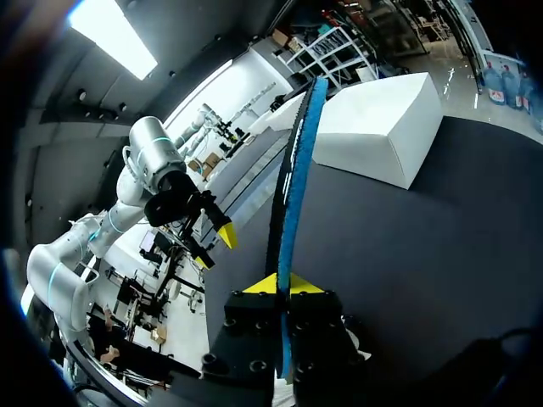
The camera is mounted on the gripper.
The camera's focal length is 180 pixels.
(1) So how far away from us is the white shoebox located at (381, 127) in this picture?
Solution: 24.9cm
(2) What depth does the camera see the black insole located at (293, 191) at?
Solution: 8.5cm
(3) Depth estimate for the spot at pixel (205, 243), please.
Solution: 106.2cm
